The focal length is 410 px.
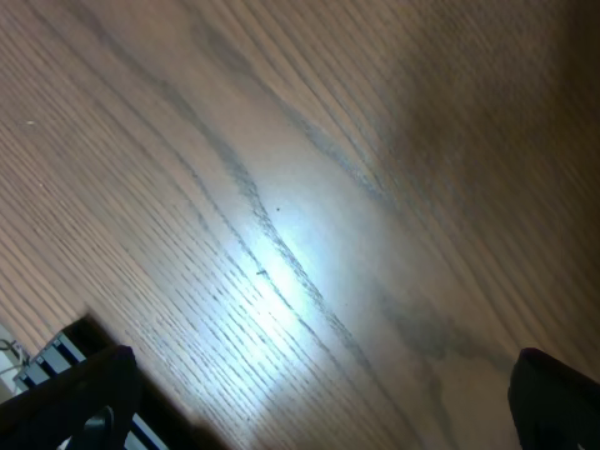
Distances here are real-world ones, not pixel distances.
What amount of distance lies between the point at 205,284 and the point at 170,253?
0.095 feet

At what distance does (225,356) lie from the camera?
26.0 centimetres

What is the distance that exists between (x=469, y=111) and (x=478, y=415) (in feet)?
0.570

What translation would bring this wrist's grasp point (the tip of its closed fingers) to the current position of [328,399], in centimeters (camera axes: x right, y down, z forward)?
(1.4, 7.4, 15.5)

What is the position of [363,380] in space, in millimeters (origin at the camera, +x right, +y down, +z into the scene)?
(38, 94, 243)

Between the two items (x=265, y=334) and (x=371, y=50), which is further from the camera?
(x=265, y=334)

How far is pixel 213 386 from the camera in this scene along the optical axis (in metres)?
0.266

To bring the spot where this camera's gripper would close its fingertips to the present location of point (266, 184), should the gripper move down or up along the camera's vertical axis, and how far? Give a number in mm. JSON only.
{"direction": "up", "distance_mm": 57}

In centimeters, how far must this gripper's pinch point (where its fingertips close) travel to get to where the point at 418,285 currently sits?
14.5

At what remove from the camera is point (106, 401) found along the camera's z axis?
87 millimetres

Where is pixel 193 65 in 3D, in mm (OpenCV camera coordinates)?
(-60, -89, 230)

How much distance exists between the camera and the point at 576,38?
188 mm

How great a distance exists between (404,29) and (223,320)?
0.196 metres

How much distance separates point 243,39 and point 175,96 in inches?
2.00

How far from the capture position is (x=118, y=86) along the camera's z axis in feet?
0.795

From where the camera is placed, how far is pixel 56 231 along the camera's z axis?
0.269m

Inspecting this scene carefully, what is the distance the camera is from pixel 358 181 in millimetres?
223

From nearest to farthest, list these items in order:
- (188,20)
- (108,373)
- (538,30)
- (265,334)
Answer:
(108,373) < (538,30) < (188,20) < (265,334)

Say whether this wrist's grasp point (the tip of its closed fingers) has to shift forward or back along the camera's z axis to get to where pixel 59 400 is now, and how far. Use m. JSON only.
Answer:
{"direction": "back", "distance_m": 0.023}

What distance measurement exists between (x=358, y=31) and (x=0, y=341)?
0.335 metres

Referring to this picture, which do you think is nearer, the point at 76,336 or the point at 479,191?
the point at 479,191

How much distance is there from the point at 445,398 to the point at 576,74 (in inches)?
7.42

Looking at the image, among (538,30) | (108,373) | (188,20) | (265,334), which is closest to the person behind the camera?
(108,373)

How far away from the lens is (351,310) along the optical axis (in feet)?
0.777

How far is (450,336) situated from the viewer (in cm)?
22.7

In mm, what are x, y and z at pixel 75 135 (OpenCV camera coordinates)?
(-137, -55, 254)

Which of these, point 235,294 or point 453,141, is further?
point 235,294
